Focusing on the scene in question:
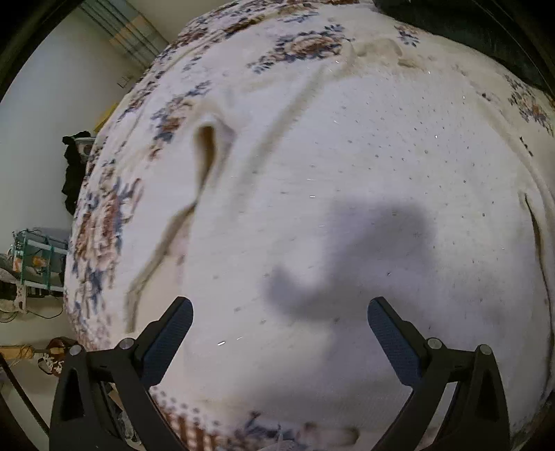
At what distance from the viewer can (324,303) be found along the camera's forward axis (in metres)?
0.199

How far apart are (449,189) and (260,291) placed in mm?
249

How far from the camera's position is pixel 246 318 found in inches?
8.52

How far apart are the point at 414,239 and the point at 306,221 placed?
119mm

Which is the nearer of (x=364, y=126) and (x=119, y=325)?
(x=364, y=126)

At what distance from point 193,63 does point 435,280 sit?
2.437ft

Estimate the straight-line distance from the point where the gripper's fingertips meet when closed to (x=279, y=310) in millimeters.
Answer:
89

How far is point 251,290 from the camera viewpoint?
22.4cm

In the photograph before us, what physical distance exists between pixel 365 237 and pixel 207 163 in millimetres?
243

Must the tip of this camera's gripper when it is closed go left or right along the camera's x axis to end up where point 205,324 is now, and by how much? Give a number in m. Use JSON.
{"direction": "left", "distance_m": 0.087}

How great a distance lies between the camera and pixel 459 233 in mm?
168

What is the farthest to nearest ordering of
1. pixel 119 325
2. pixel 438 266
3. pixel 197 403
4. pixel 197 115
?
pixel 197 115 → pixel 119 325 → pixel 197 403 → pixel 438 266

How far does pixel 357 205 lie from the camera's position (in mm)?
214

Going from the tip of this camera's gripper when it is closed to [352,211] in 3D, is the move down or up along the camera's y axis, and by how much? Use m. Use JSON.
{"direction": "up", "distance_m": 0.059}

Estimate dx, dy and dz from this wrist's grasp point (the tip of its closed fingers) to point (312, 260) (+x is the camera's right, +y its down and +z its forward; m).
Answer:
(0.035, -0.009, 0.083)

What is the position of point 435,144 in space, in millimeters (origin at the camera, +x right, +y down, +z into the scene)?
(202, -116, 200)

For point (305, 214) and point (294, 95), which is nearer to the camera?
point (305, 214)

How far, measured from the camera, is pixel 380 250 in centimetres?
19.7

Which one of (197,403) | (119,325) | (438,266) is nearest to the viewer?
(438,266)

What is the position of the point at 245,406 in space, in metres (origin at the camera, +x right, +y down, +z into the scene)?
(-0.039, 0.202, 0.188)

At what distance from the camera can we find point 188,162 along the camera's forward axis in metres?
0.313

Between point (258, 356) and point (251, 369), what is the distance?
19 millimetres

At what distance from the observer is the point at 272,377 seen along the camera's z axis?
0.191m

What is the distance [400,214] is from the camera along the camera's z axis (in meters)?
0.198

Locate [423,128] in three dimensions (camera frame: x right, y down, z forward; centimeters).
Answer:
(19.4, -14.2, 21.0)

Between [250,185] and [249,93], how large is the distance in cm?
19.7
